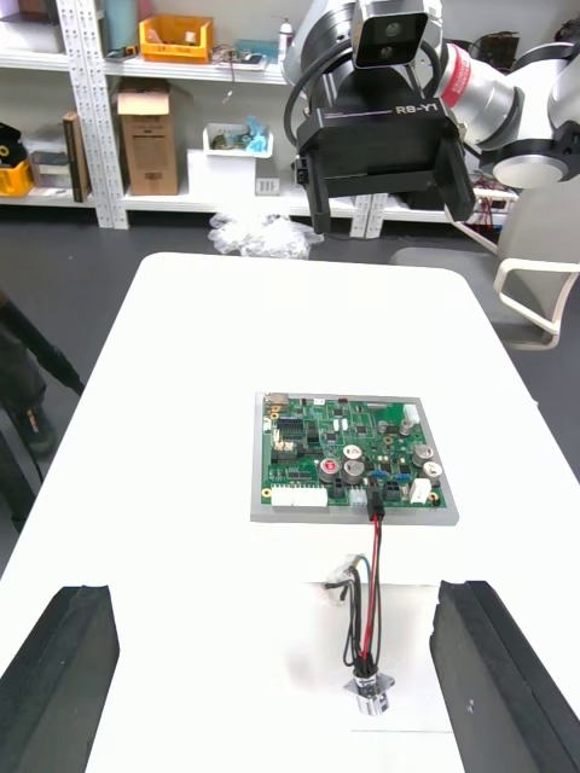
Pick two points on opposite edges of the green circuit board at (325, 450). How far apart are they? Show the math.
True span ≈ 16.1 cm
Edge pixels: (262, 448), (412, 453)
Span in pixels = √((412 - 262)² + (453 - 448)²) = 150 px
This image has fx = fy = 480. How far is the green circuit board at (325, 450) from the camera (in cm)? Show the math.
Distance = focal length × true span / span in pixels = 480 × 16.1 / 150 = 51.5 cm
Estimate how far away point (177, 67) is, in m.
2.175
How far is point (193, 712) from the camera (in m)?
0.439
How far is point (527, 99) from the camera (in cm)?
49.2
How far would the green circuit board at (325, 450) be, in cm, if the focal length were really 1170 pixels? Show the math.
Distance = focal length × true span / span in pixels = 1170 × 16.1 / 150 = 125.6 cm
